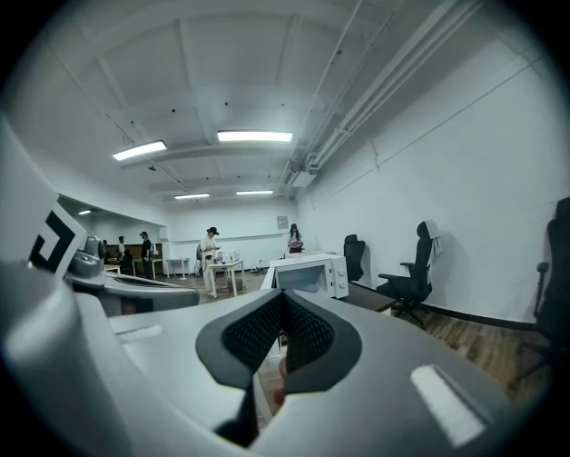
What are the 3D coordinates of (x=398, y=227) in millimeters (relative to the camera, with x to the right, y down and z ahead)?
(1622, -2, 1627)

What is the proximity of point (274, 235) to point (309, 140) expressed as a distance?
12.813 feet

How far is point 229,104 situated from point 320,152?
1.981 meters

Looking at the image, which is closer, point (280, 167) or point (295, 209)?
point (280, 167)

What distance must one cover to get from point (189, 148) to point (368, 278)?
15.432 feet

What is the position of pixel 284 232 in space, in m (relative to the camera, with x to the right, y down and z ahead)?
(-0.020, 0.157, 5.918)

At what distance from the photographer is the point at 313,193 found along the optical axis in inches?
168.59

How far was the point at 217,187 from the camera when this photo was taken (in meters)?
4.287

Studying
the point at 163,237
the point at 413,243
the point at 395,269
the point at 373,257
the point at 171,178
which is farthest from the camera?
the point at 163,237

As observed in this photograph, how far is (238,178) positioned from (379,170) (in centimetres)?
411.6

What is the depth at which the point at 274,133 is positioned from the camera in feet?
6.130

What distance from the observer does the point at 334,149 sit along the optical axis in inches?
91.06

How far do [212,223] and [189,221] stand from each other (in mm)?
1040

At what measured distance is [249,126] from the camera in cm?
247.5

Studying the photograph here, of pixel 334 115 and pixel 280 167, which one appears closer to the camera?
pixel 334 115

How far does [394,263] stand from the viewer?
171.6 centimetres

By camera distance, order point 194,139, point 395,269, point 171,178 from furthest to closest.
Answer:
point 171,178, point 194,139, point 395,269

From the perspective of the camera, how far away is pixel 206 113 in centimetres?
194.0

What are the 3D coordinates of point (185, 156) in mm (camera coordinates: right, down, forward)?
(-2401, -1713, 2648)

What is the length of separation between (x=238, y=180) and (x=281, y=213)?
232.5 centimetres

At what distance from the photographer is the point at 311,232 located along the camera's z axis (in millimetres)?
4669

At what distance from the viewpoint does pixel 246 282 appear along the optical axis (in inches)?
149.96

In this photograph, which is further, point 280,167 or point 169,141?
point 280,167
